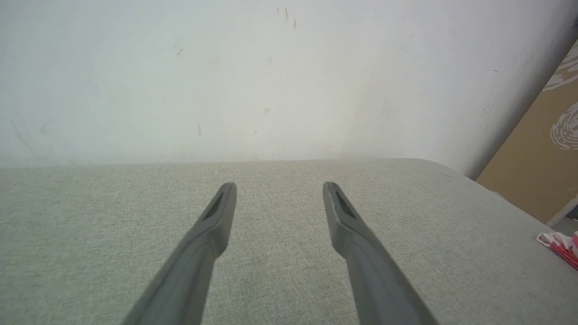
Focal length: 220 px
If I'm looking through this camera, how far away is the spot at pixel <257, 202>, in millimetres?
238 mm
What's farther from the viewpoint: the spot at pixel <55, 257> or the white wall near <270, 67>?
the white wall near <270, 67>
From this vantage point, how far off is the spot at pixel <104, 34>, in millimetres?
293 mm
